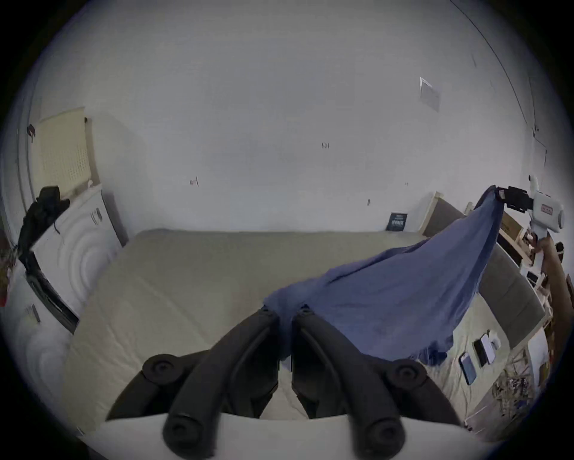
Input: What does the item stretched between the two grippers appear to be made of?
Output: It appears to be made of soft woven cloth.
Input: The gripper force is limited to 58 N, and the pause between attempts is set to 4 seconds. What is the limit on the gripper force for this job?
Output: The gripper force is limited to 58 N.
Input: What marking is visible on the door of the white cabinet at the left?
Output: A pattern of curved, concentric lines.
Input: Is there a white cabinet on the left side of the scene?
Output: Yes, there is.
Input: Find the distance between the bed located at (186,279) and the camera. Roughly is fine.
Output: around 23 inches
